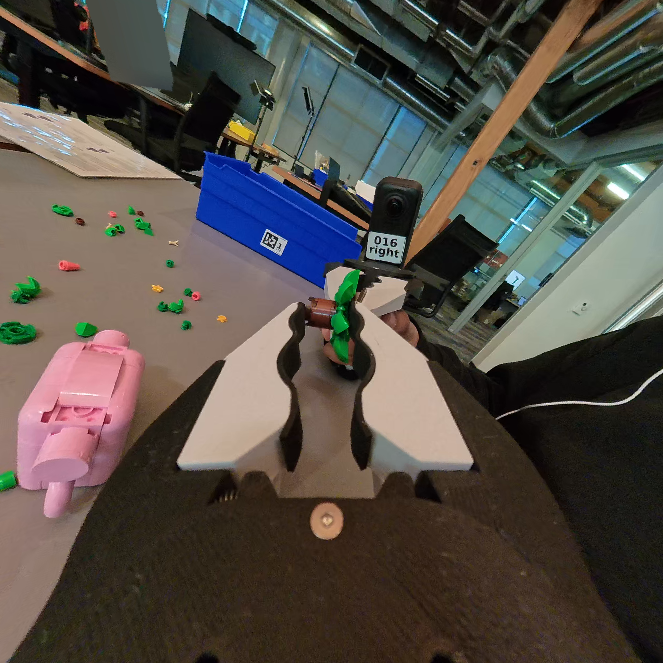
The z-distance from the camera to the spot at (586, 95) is 110.8 inches.
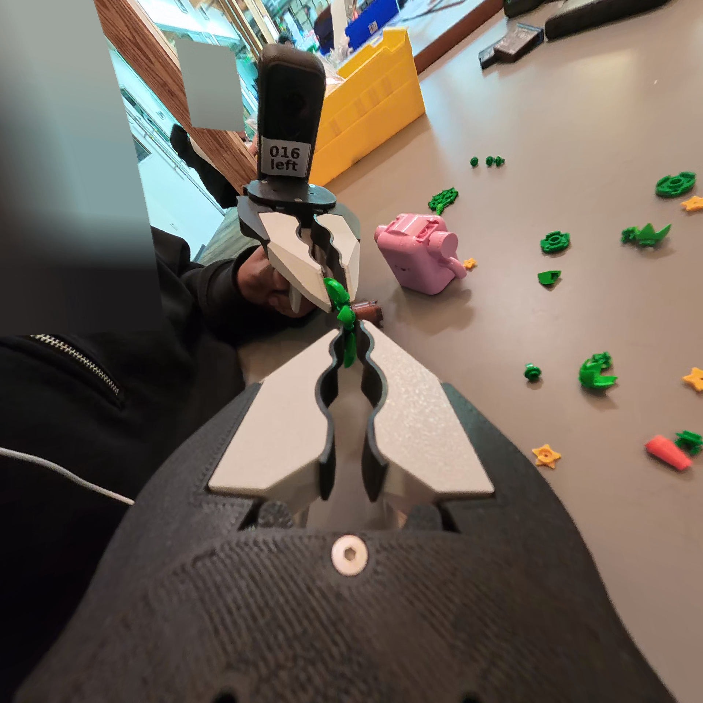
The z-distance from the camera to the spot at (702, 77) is 8.3 inches.
